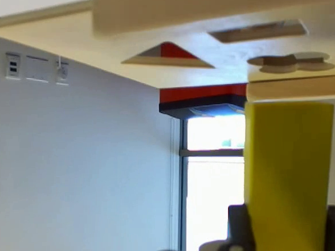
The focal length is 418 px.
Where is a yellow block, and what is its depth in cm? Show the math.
Location: (289, 174)
Opposite edges: (244, 180), (328, 184)
Size in the image = sqrt((328 - 244)^2 + (184 - 180)^2) = 84 px
True size ≈ 3.2 cm
Depth = focal length * true size / size in the image = 418 * 3.2 / 84 = 15.9 cm
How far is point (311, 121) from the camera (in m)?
0.15
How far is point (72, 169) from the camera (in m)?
2.26
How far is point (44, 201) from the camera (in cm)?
218.3
